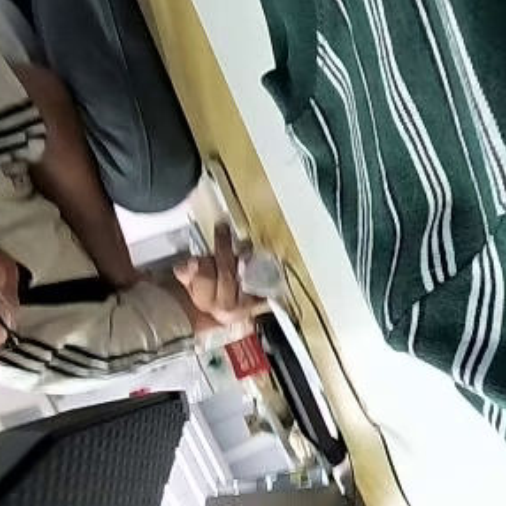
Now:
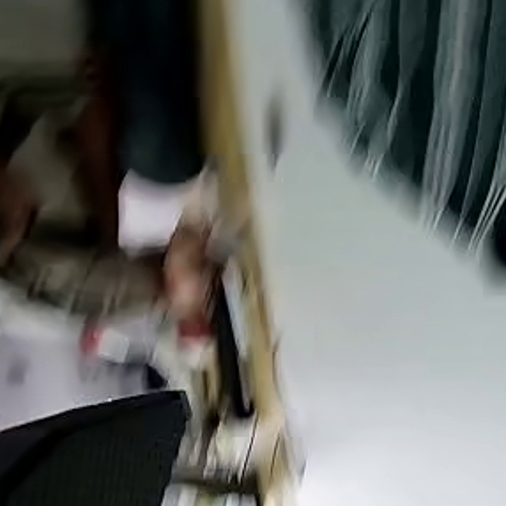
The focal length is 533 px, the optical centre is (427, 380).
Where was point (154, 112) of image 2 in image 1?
[126, 112]
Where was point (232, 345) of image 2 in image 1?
[297, 383]
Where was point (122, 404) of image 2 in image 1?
on the gripper
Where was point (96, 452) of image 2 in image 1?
on the gripper
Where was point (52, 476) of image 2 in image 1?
on the gripper
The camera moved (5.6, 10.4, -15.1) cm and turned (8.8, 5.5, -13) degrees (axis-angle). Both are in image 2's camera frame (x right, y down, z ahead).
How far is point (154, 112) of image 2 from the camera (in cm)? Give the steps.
In image 1: (126, 112)
Lens distortion: small
Corrected for the turn = (126, 112) rotated by (-8.8, -5.5, 13) degrees = (140, 133)
Disparity in y = 133 - 112 = 21 px
Pixels from centre = 133 - 380 = -247 px
Depth = (focal length * move down - pixels from centre * move ahead) / disparity = (533 * 10.4 - (-247) * (-15.1)) / 21 = (5543.2 - 3729.7) / 21 = 1813.5 / 21 = 86.4 cm
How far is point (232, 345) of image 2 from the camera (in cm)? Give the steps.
In image 1: (297, 383)
Lens distortion: small
Corrected for the turn = (297, 383) rotated by (-8.8, -5.5, 13) degrees = (234, 430)
Disparity in y = 430 - 345 = 85 px
Pixels from centre = 430 - 380 = 50 px
Depth = (focal length * move down - pixels from centre * move ahead) / disparity = (533 * 10.4 - 50 * (-15.1)) / 85 = (5543.2 - (-755)) / 85 = 6298.2 / 85 = 74.1 cm
